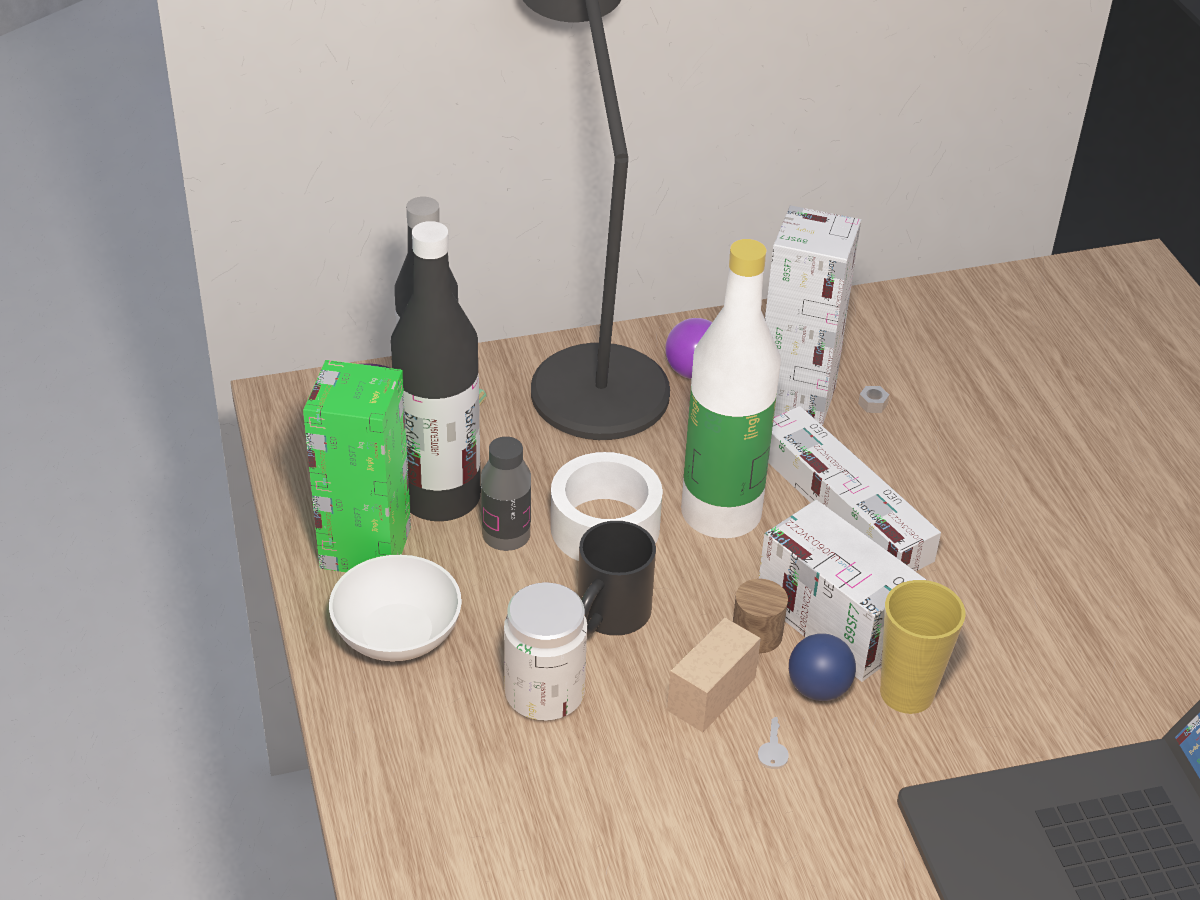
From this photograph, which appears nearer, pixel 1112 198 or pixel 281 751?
pixel 281 751

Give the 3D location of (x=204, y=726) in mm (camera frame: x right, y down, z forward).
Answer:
(-574, 401, 2680)

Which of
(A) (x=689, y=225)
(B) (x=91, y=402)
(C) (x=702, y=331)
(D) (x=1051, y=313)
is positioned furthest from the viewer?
(B) (x=91, y=402)

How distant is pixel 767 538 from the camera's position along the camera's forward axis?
5.229ft

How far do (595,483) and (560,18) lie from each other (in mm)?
455

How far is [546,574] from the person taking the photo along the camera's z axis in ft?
5.463

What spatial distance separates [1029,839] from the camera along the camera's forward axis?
1452 millimetres

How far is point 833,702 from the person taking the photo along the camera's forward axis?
5.133 feet

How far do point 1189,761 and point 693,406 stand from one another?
509 millimetres

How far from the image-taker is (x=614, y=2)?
5.913 ft

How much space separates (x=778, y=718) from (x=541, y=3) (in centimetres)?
72.9

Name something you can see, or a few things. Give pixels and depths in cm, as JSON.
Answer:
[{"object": "key", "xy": [773, 750], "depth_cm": 152.1}]

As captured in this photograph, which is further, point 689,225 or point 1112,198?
point 1112,198

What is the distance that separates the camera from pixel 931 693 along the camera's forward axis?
5.066 ft

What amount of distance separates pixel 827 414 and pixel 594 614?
0.377 metres

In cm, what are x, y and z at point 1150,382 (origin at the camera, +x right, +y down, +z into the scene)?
(56.3, -6.9, 189.0)

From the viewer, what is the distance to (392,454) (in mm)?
1582

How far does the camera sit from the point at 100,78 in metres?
3.971
